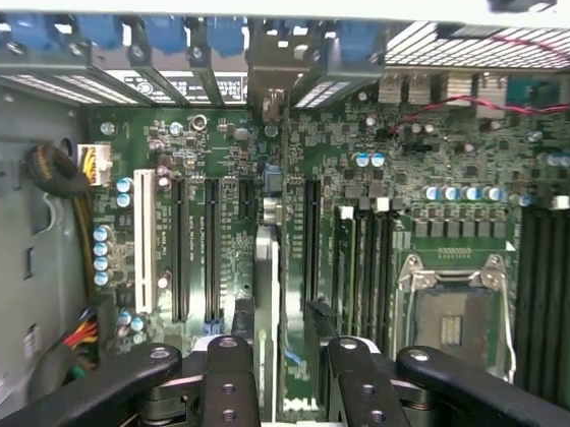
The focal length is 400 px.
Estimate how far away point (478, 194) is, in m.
0.26
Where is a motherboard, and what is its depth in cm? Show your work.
Location: (396, 202)
Endpoints: (96, 275), (529, 226)
Apparent size = sqrt((529 - 96)^2 + (275 - 226)^2) = 436 px
Actual size ≈ 27.6 cm
Distance = focal length * actual size / apparent size = 400 * 27.6 / 436 = 25.3 cm
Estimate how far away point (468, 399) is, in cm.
8.4
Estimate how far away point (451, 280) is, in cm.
25.9
